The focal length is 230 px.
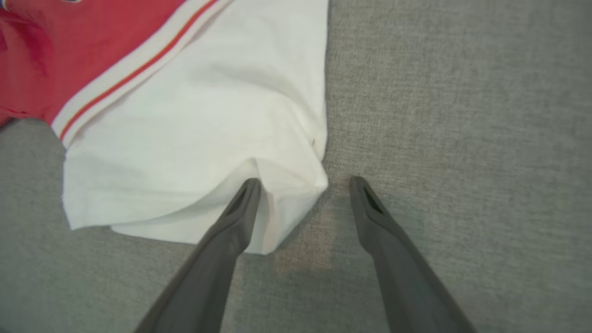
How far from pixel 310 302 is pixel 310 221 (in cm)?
3.4

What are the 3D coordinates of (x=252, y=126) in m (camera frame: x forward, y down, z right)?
(0.102, -0.018, -0.019)

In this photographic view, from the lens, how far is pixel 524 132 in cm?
8.4

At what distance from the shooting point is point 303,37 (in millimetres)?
101

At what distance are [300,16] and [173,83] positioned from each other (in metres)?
0.069

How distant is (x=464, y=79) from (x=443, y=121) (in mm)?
20

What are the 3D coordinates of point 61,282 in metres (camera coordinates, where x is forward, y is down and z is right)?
(0.126, 0.068, -0.136)

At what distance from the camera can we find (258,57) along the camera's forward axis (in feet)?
0.339

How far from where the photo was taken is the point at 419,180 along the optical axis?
0.090 meters

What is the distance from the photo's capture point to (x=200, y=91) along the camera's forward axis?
0.108 m

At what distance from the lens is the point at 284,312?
98mm

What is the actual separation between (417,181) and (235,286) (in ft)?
0.298

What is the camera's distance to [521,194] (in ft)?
0.270

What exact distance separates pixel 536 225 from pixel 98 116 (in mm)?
205

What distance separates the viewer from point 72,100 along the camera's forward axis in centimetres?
12.2

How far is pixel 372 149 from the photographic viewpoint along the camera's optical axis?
0.310 feet

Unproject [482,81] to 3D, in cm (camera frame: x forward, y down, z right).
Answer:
(8.9, -3.4, 7.6)

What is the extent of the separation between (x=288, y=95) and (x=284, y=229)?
0.058m
